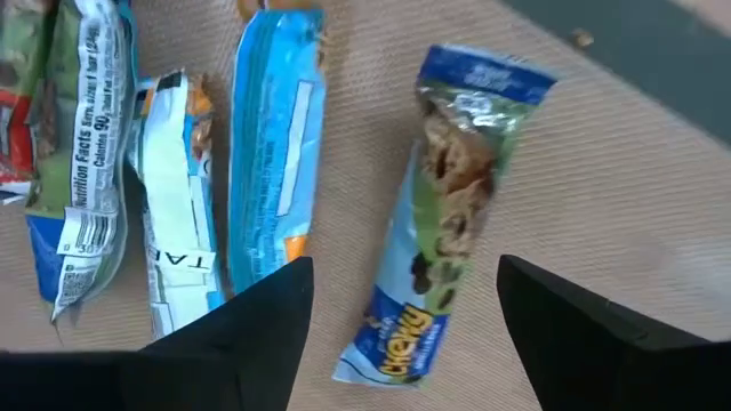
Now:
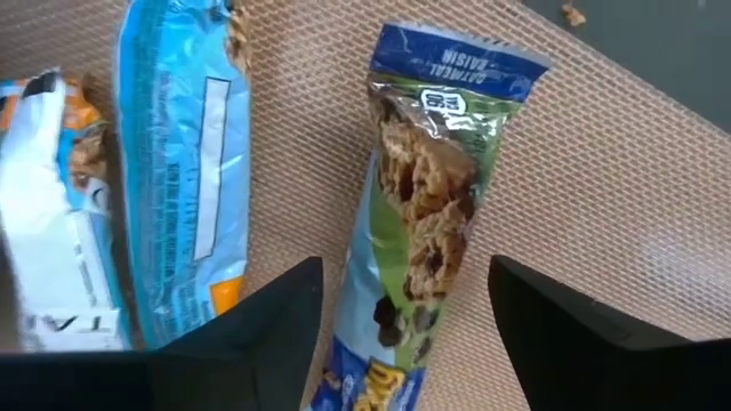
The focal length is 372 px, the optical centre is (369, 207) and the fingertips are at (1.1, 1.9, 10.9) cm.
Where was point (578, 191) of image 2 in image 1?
[581, 180]
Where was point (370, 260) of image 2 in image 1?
[409, 223]
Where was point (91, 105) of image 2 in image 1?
[206, 97]
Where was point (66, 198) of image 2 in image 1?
[187, 165]
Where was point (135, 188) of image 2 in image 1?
[239, 159]
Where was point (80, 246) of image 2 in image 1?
[193, 200]
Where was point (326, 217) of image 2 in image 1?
[374, 189]
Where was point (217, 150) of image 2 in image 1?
[300, 133]
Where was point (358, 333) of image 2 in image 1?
[396, 283]
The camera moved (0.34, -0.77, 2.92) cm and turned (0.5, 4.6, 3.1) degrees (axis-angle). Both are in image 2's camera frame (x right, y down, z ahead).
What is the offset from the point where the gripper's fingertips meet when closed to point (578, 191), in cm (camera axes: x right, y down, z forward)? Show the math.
Same point in image 1: (581, 180)
Lens distortion: small
Corrected for the turn = (581, 180) rotated by (-0.5, -4.6, -3.1) degrees = (541, 174)
Shift in x = 541 − 578 = -37 px
Pixels from centre = 541 − 369 = 172 px
Depth = (focal length × move right − pixels from centre × move ahead) / shift = (372 × 0.34 − 172 × 2.92) / (-37) = (126.48 − 502.24) / (-37) = -375.76 / (-37) = 10.2 cm
Right of the camera = (x − centre x) × depth / focal length = (578 − 369) × 10.2 / 372 = 5.7 cm
Down from the camera = (y − centre y) × depth / focal length = (191 − 207) × 10.2 / 372 = -0.4 cm
From the fingertips = (right, down, depth) − fingertips = (5.7, -0.4, 10.2) − (1.1, 1.9, 10.9) = (4.6, -2.3, -0.7) cm
Would the fingertips close on that exact spot? no
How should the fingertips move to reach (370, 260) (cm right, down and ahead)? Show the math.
Same point in image 1: (409, 223)
Lens distortion: small
Corrected for the turn = (409, 223) rotated by (-0.5, -4.6, -3.1) degrees = (380, 225)
Shift in y = 225 − 260 = -35 px
Pixels from centre = 225 − 207 = 18 px
Depth = (focal length × move down − pixels from centre × move ahead) / shift = (372 × (-0.77) − 18 × 2.92) / (-35) = (-286.44 − 52.56) / (-35) = -339 / (-35) = 9.7 cm
Right of the camera = (x − centre x) × depth / focal length = (370 − 369) × 9.7 / 372 = 0.0 cm
Down from the camera = (y − centre y) × depth / focal length = (260 − 207) × 9.7 / 372 = 1.4 cm
From the fingertips = (right, down, depth) − fingertips = (0.0, 1.4, 9.7) − (1.1, 1.9, 10.9) = (-1.1, -0.5, -1.2) cm
Would the fingertips close on that exact spot? yes
